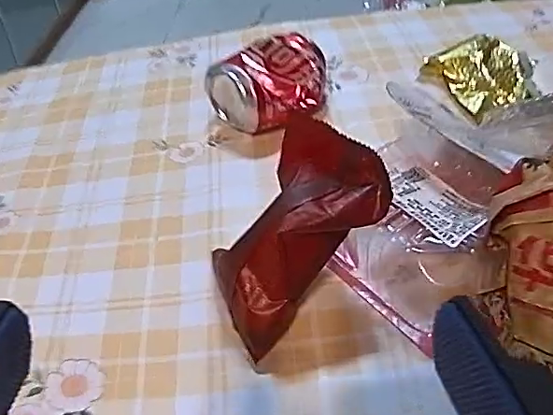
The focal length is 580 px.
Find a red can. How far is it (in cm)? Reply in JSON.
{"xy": [270, 79], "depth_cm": 49.1}
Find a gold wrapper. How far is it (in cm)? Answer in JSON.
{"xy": [483, 71], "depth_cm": 47.3}
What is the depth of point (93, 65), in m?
0.65
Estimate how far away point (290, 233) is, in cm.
30.9
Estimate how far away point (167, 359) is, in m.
0.33
